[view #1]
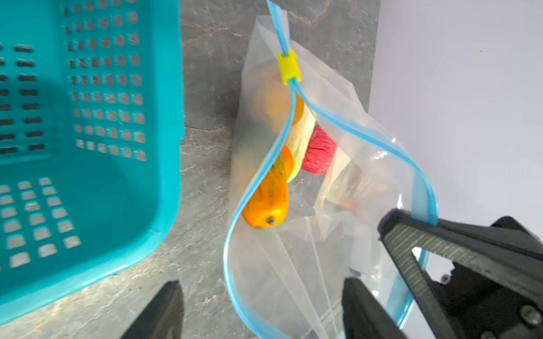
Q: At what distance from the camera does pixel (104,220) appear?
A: about 155mm
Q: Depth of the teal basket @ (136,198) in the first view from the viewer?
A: about 162mm
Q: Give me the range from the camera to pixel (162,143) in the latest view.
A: about 149mm
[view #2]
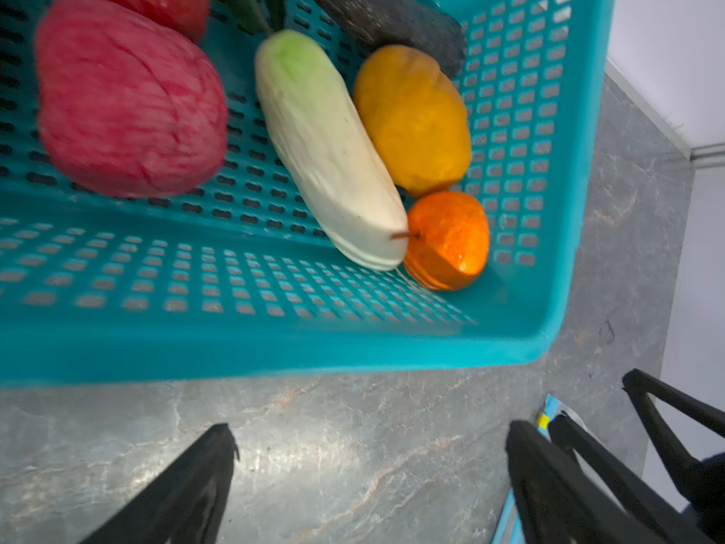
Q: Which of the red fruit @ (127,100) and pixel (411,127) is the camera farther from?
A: pixel (411,127)
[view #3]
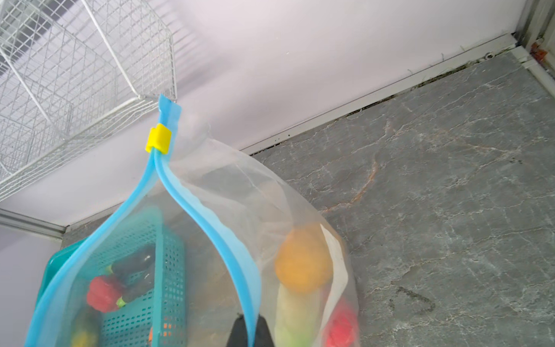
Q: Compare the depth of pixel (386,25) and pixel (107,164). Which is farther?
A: pixel (107,164)
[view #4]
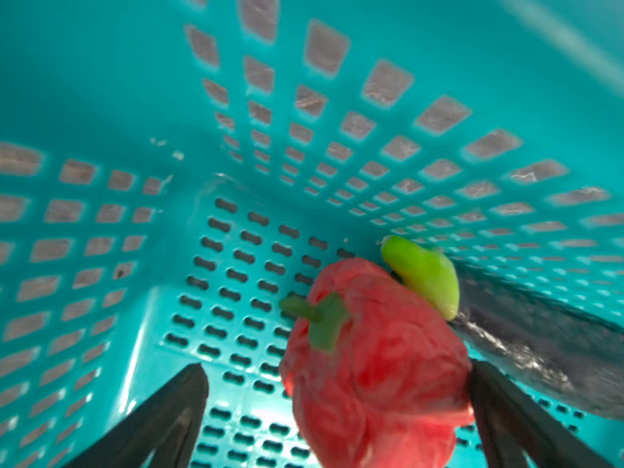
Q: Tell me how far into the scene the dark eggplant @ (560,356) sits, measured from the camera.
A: about 107mm
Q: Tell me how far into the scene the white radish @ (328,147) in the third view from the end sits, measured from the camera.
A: about 158mm
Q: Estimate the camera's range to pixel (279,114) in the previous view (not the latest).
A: about 515mm
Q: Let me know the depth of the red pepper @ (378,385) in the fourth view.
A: about 79mm
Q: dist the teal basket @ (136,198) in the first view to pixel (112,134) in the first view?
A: about 43mm
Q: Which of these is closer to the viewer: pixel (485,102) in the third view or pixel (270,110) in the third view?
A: pixel (485,102) in the third view
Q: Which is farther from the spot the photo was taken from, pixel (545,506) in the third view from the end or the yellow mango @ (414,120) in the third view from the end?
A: the yellow mango @ (414,120) in the third view from the end
